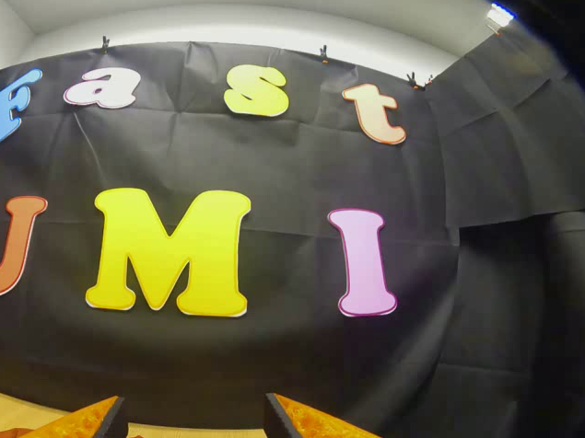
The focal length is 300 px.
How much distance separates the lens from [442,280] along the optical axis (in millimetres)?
793

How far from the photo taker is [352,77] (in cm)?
105.1

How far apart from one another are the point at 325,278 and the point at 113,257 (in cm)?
48.2

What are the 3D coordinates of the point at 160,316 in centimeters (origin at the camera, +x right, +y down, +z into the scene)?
(-26.6, 22.9, 53.5)

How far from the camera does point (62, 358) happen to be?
43.4 cm

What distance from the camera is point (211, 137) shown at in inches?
29.38

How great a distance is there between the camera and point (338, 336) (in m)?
0.65

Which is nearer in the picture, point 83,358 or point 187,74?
point 83,358

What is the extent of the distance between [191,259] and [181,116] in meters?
0.47

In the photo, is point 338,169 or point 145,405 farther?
point 338,169

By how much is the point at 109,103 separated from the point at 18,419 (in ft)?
3.25

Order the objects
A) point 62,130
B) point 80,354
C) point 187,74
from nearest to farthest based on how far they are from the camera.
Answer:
point 80,354, point 62,130, point 187,74

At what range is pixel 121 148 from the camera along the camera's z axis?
0.64 meters

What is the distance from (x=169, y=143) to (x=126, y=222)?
269mm

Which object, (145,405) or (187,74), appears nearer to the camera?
(145,405)

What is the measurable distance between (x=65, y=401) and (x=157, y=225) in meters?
0.56

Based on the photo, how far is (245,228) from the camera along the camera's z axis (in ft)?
2.15

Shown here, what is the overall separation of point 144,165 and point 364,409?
0.93 meters

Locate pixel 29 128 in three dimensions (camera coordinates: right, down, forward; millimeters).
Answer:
(-697, -350, 563)

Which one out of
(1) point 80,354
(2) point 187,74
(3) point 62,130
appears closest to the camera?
(1) point 80,354

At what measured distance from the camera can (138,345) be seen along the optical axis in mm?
499

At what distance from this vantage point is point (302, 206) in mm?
734

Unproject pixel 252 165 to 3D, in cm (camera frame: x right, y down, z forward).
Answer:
(-9.4, -15.6, 74.5)
